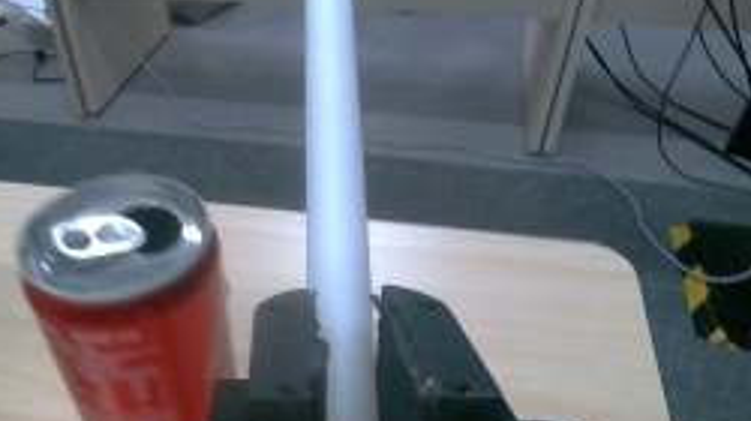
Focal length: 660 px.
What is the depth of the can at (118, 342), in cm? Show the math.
Physical size ≈ 5.0 cm
Endpoints: (61, 369), (222, 296)
Size in pixels = √((222 - 61)² + (369 - 296)²) = 177 px
Distance = focal length · physical size / size in pixels = 660 · 5.0 / 177 = 18.6 cm
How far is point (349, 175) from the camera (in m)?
0.117
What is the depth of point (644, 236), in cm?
136.9
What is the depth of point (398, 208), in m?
1.455
